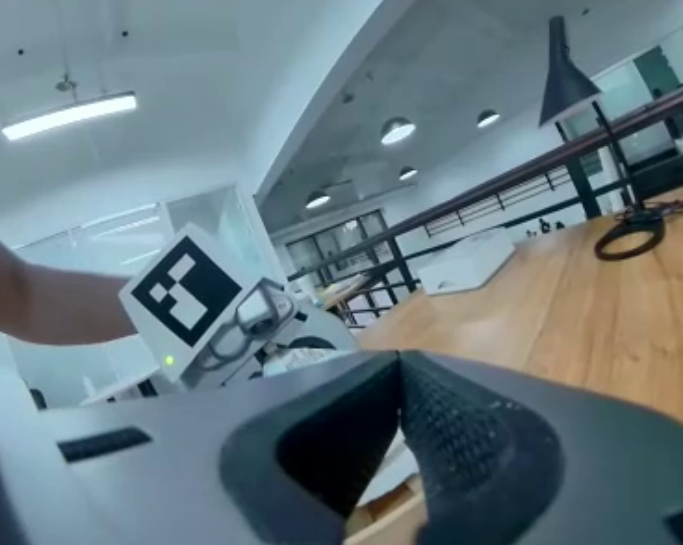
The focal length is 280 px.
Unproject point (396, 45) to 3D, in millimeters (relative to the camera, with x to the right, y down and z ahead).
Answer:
(635, -3024, 2920)

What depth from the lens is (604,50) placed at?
8.823ft

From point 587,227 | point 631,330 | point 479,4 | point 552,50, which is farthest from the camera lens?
point 479,4

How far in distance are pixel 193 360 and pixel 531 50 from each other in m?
5.902

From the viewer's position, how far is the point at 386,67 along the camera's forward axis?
129.64 inches

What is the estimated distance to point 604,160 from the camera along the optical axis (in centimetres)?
283.2

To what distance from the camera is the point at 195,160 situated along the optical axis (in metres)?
3.165

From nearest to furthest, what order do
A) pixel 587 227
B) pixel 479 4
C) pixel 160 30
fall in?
pixel 587 227 → pixel 160 30 → pixel 479 4

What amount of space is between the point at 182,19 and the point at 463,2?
3415 millimetres

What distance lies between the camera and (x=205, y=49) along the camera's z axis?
93.53 inches

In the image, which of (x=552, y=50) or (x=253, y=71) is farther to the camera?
(x=253, y=71)

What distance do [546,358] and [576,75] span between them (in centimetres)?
49.8

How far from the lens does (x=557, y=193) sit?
4.355 m

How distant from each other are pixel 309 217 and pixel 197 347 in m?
5.465

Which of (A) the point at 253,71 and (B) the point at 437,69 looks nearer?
(A) the point at 253,71

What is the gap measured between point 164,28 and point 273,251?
2761 millimetres

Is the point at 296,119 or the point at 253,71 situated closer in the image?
the point at 296,119

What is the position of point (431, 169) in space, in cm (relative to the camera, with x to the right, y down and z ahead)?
(199.0, -228.1, 572.3)

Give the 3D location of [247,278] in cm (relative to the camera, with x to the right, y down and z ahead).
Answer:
(-6.5, 0.6, 19.6)

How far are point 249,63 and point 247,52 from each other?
0.130 metres

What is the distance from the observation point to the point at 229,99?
3182 mm

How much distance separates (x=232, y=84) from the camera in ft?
9.762

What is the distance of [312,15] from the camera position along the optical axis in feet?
5.009
